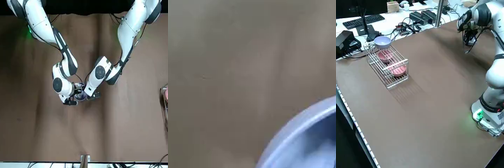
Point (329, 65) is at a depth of 18.3 cm.
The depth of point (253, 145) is 18.2 cm.
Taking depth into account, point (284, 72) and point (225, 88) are 3.8 cm apart.
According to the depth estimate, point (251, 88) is 17.5 cm from the camera.
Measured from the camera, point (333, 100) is 13.7 cm away.
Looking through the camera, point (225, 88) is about 17.2 cm away.
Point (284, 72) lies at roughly 17.8 cm from the camera.
